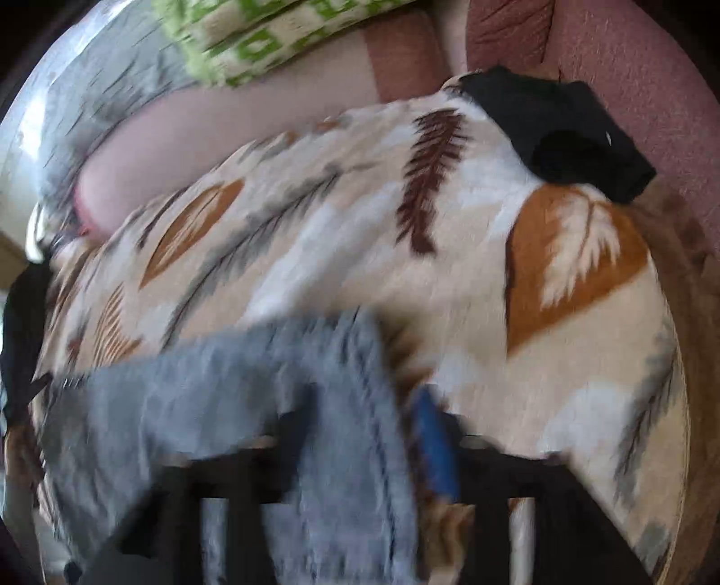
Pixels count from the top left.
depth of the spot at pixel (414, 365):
15 centimeters
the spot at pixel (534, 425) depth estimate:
12 centimeters
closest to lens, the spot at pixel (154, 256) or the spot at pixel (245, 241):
The spot at pixel (245, 241)
